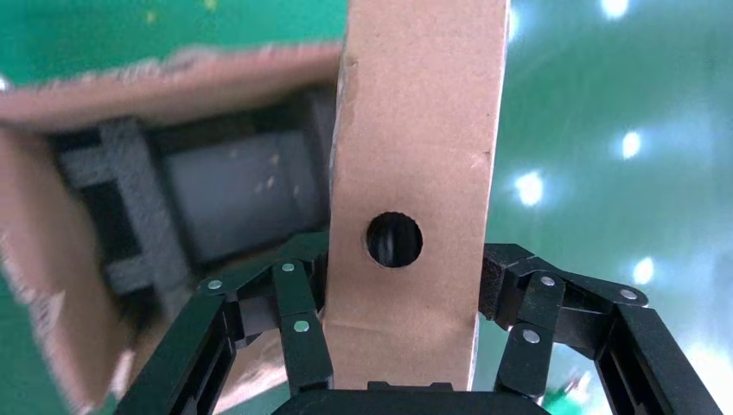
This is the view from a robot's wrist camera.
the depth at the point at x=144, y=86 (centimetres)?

About 33.5 cm.

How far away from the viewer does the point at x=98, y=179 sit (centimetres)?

About 43.4 cm.

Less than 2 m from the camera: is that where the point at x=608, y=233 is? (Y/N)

Y.

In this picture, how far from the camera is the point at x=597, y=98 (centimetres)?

About 76.6 cm.

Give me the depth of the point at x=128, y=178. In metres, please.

About 0.438 m.

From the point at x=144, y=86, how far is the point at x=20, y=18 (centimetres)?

About 26.0 cm.

